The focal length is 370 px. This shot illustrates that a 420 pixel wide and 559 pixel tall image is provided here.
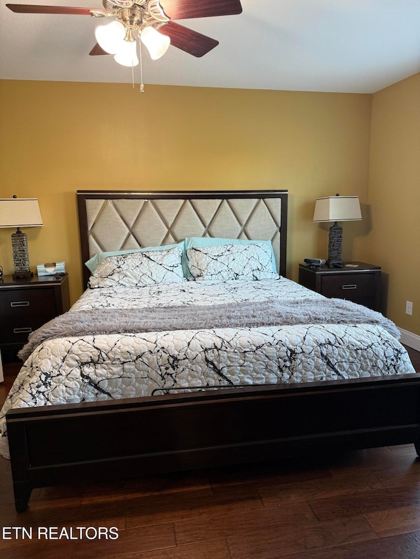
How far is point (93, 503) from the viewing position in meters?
1.68

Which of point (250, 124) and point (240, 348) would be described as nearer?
point (240, 348)

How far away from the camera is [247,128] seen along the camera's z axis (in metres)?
3.78

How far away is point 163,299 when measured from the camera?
2639 millimetres

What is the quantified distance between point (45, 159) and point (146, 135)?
0.98m

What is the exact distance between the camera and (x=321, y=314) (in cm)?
209

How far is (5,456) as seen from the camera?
164 centimetres

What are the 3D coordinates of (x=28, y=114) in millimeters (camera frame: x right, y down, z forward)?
(-1678, -1529, 3436)

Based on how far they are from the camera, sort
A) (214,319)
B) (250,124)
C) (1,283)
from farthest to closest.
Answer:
(250,124) > (1,283) > (214,319)

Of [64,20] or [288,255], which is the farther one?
[288,255]

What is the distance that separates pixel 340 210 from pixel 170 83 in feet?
6.71

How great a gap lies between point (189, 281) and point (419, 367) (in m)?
2.03

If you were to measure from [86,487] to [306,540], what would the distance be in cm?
101

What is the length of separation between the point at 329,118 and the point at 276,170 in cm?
79

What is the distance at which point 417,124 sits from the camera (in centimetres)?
334

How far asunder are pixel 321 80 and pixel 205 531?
372 centimetres

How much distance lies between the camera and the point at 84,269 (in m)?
3.65

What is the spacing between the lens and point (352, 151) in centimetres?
401

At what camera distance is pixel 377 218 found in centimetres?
399

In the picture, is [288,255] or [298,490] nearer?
[298,490]

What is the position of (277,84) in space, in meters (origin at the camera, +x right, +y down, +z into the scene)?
(0.65, -1.90, 3.61)

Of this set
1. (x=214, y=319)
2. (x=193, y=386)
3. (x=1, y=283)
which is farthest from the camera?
(x=1, y=283)

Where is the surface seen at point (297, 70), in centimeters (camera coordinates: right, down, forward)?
(77, -184, 327)
